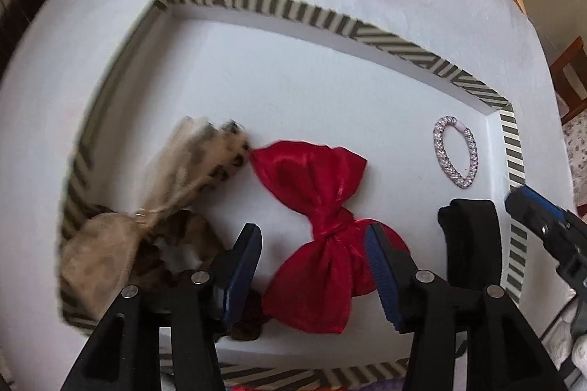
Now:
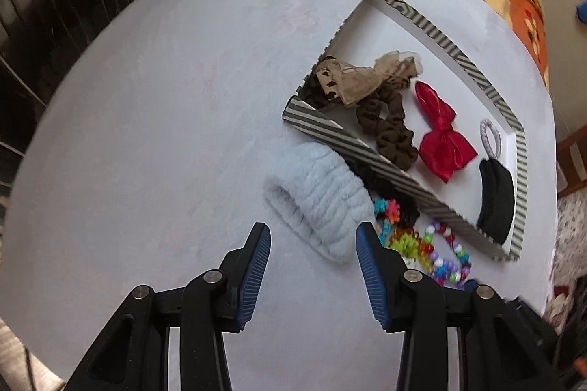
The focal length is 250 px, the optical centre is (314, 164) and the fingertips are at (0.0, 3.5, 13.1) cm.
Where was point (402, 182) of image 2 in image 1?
[239, 374]
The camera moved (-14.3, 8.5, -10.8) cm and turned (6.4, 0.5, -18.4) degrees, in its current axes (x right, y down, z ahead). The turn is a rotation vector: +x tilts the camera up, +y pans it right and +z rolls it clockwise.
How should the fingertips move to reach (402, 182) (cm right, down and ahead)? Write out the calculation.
Match in image 1: (239, 374)
Lens distortion: too large to triangulate
Depth ≈ 18.6 cm
Right of the camera ≈ 6.9 cm
Down from the camera ≈ 1.4 cm
Offset = (right, down, depth) - fingertips = (6.9, 1.4, 18.6) - (0.0, 3.5, 13.1) = (6.9, -2.1, 5.5) cm
If I closed now, would that point be between the fingertips? no
